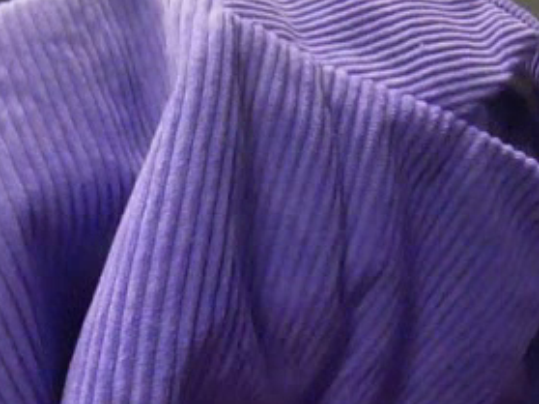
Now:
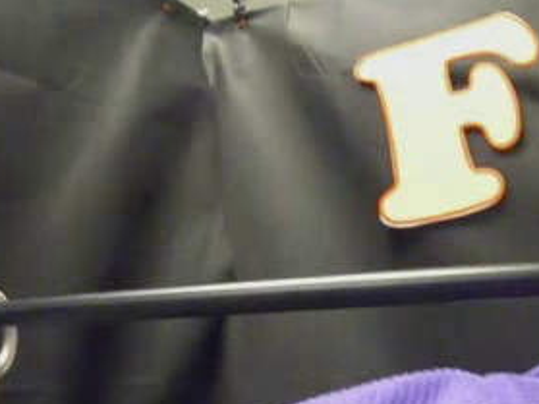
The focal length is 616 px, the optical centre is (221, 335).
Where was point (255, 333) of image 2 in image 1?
hidden
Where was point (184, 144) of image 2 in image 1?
out of view
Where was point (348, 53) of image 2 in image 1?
out of view
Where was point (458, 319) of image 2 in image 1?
hidden
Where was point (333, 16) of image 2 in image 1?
out of view
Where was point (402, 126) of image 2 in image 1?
out of view
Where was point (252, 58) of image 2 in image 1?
out of view
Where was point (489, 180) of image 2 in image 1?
out of view
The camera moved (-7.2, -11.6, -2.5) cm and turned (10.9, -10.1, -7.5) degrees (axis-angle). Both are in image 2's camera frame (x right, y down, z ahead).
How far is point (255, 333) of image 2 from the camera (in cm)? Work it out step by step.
In image 1: hidden, so can't triangulate
Depth by eye ≈ 82.6 cm
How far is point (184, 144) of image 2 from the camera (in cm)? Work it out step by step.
In image 1: out of view, so can't triangulate
Depth by eye ≈ 91.3 cm
